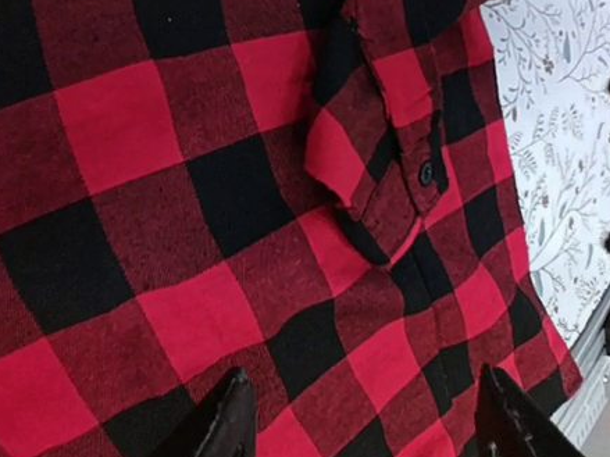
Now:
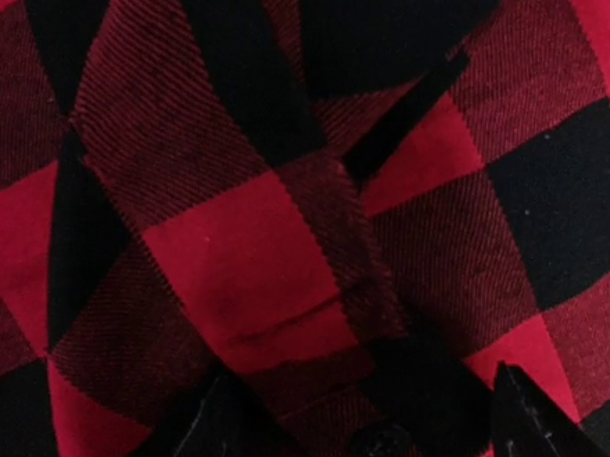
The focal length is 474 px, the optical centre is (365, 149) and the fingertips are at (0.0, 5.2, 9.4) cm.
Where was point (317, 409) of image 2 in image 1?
[416, 149]
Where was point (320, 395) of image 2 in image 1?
[417, 142]
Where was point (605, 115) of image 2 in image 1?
[466, 74]
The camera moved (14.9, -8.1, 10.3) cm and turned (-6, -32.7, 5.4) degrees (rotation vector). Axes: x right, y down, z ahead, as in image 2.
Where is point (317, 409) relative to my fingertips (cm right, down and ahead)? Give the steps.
Match in image 1: (416, 149)
Lens distortion: large, but it mostly cancels out here
Corrected for the turn = (416, 149) rotated by (6, 32.7, -5.4) degrees = (745, 69)
Disparity in x = 745 - 317 = 428 px
Pixels from centre = 745 - 365 = 380 px
Depth = (focal length * move right - pixels from centre * move ahead) / disparity = (474 * 14.9 - 380 * 10.3) / 428 = (7062.6 - 3914) / 428 = 3148.6 / 428 = 7.4 cm
Right of the camera: about -0.8 cm
Down from the camera: about 4.5 cm
Offset = (right, down, depth) - fingertips = (-0.8, 4.5, 7.4) - (0.0, 5.2, 9.4) = (-0.8, -0.7, -2.0) cm
Between the fingers? maybe
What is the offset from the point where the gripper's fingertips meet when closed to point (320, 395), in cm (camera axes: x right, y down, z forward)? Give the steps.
Match in image 1: (417, 142)
Lens distortion: large, but it mostly cancels out here
Corrected for the turn = (417, 142) rotated by (6, 32.7, -5.4) degrees = (746, 60)
Disparity in x = 746 - 320 = 426 px
Pixels from centre = 746 - 365 = 381 px
Depth = (focal length * move right - pixels from centre * move ahead) / disparity = (474 * 14.9 - 381 * 10.3) / 426 = (7062.6 - 3924.3) / 426 = 3138.3 / 426 = 7.4 cm
Right of the camera: about -0.8 cm
Down from the camera: about 4.2 cm
Offset = (right, down, depth) - fingertips = (-0.8, 4.2, 7.4) - (0.0, 5.2, 9.4) = (-0.8, -1.0, -2.0) cm
Between the fingers? maybe
